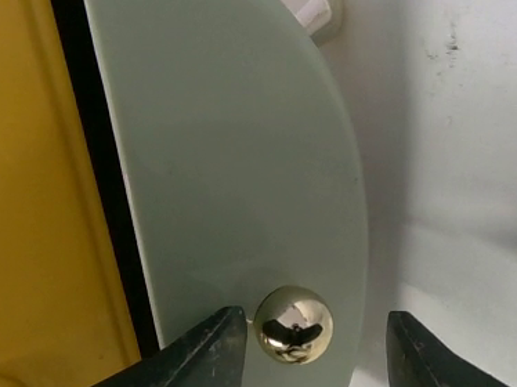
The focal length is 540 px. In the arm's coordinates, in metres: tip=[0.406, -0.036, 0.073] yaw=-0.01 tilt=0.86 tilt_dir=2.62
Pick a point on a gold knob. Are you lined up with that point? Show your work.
Gold knob: pixel (293, 318)
Going straight down, the gripper lands at: (332, 308)
Error right in the picture ≈ -0.007 m
Error up in the picture ≈ -0.002 m
Picture right, in the arm's axes = (cos(yaw), sin(yaw)) = (cos(-0.01), sin(-0.01)) = (1.000, -0.010)
Picture up, in the arm's axes = (-sin(yaw), cos(yaw)) = (0.010, 1.000)
Move = error right · picture right + error up · picture up = -0.007 · (1.000, -0.010) + (-0.002) · (0.010, 1.000) = (-0.007, -0.002) m
Goal = tip + move = (0.406, -0.036) + (-0.007, -0.002) = (0.399, -0.038) m
Distance to move = √((-0.007)² + (-0.002)²) = 0.007 m
Lined up (within 0.02 m)? 0.007 < 0.02, so yes
